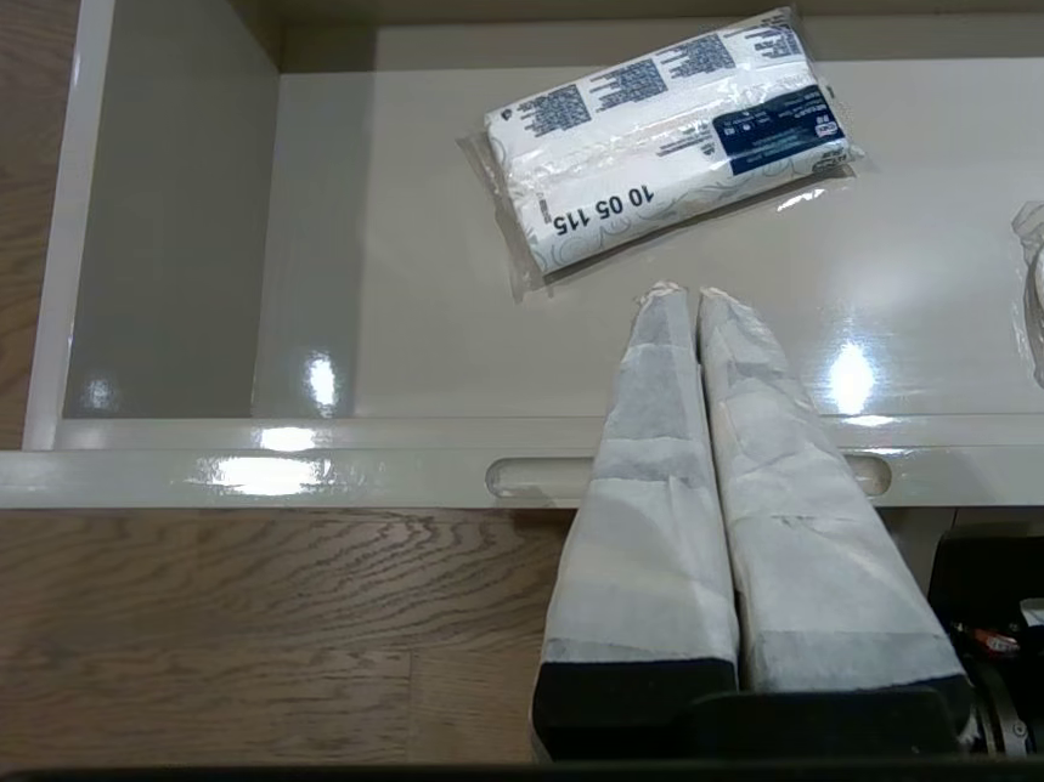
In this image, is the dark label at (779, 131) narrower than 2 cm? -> no
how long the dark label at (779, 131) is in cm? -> 6.6 cm
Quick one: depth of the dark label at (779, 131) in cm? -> 43.8 cm
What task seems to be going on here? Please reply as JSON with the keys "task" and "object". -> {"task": "reaching into an open drawer, perhaps to pick up or put down an item", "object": "white plastic-wrapped package"}
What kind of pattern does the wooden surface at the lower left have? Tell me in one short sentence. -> It has a wavy, streaky wood grain in brown tones.
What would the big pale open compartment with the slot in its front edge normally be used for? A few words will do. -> Storing household items
